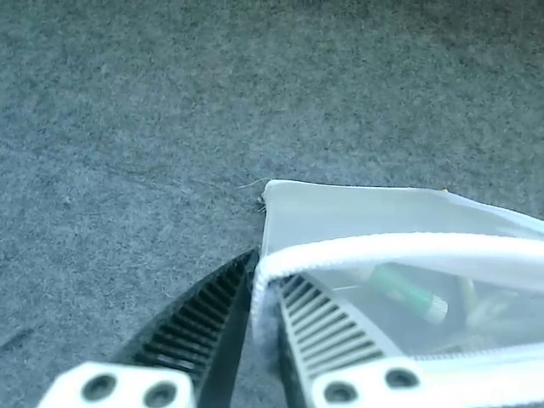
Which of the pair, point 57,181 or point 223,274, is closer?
point 223,274

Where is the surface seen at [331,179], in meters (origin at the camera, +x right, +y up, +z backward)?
(0.046, 0.018, -0.301)

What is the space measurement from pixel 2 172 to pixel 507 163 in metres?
0.393

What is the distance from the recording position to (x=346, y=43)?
1.047ft

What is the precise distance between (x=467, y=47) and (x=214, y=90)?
0.702ft

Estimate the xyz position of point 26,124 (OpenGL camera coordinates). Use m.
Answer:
(-0.190, 0.061, -0.299)

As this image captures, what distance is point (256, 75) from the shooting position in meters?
0.312

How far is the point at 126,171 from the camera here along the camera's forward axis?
0.971 feet

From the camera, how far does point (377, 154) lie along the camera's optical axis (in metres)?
0.306

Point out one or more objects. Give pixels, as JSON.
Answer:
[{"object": "pouch", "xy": [391, 212]}]

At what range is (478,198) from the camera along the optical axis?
0.302 meters

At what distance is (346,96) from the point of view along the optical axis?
0.312 metres

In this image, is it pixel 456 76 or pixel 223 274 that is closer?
pixel 223 274

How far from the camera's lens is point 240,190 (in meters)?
0.297

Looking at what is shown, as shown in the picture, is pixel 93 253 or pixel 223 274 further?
pixel 93 253

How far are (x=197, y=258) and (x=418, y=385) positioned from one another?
23.2 cm

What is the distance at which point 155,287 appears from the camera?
0.929 feet

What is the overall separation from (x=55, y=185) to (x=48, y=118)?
0.177 feet
